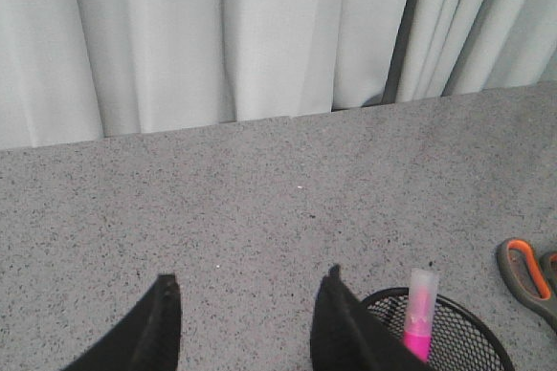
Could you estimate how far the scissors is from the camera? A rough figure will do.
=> 421 mm
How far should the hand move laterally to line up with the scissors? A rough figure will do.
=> right by 251 mm
